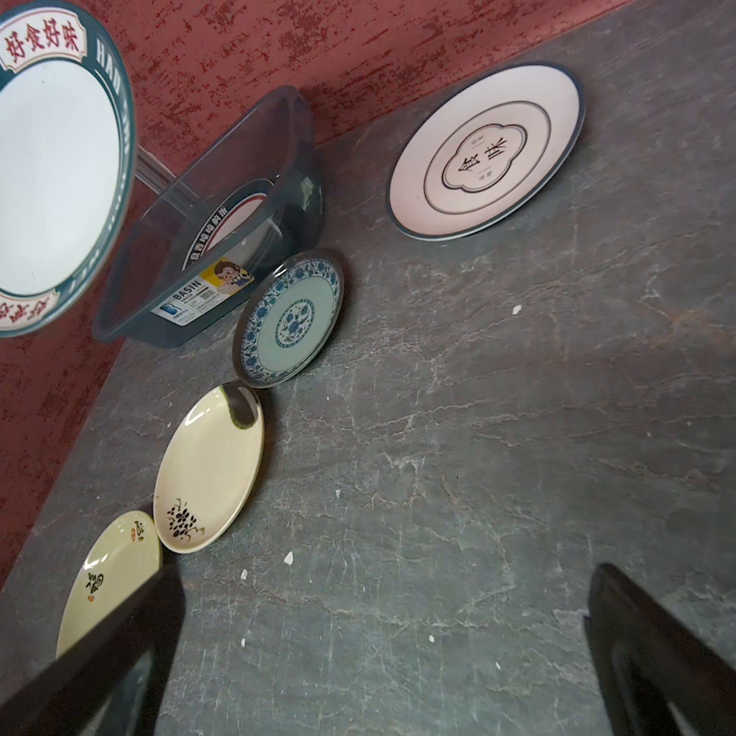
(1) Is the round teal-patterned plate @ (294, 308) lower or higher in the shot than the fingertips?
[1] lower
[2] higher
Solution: [2]
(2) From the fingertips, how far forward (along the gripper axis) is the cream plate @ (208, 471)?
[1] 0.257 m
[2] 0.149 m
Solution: [1]
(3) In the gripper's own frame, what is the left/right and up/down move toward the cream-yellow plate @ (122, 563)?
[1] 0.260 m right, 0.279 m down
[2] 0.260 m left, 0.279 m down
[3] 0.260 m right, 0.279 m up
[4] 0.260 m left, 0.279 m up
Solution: [2]
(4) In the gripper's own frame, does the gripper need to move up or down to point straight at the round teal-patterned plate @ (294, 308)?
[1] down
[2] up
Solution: [1]
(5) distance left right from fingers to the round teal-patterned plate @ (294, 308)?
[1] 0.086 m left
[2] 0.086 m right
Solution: [1]
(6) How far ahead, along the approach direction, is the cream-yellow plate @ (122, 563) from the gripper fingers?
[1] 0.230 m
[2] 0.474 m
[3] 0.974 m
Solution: [1]
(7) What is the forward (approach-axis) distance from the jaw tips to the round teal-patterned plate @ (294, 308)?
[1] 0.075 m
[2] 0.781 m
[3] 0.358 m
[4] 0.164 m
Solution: [3]
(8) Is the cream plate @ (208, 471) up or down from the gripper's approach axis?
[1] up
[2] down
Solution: [2]
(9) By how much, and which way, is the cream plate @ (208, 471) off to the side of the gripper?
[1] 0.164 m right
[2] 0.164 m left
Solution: [2]
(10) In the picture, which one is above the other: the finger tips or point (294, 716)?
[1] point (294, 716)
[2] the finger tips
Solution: [2]
